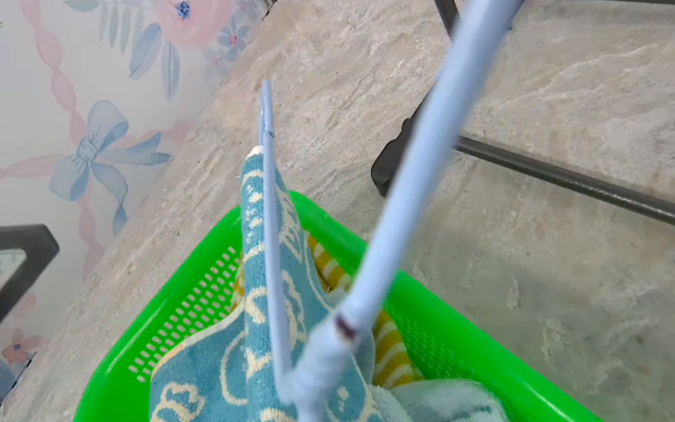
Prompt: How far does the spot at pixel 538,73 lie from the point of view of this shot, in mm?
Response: 470mm

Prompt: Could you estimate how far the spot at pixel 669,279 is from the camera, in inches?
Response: 13.4in

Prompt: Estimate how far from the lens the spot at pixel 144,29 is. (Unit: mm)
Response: 702mm

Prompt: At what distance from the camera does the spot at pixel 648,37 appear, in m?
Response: 0.435m

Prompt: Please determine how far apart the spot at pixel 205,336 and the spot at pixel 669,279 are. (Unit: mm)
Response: 317mm

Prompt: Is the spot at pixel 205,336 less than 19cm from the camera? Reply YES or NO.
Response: NO

